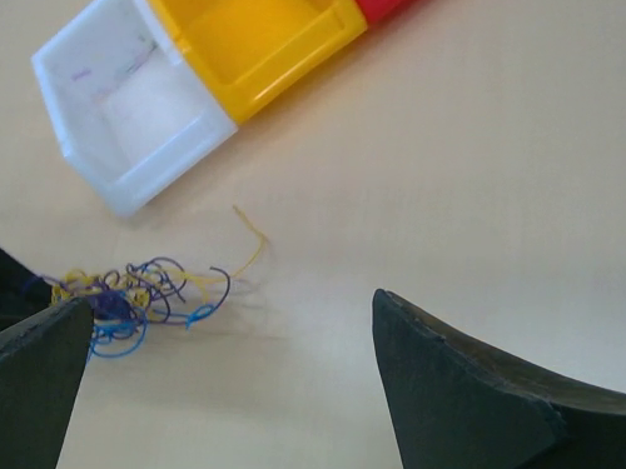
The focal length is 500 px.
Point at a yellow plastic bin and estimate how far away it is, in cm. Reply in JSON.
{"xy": [254, 10], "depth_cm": 44.7}
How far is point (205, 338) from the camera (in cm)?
36.3
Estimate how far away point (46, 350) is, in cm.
11.4
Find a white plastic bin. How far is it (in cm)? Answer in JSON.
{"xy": [135, 118], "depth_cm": 47.2}
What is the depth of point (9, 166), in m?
0.55
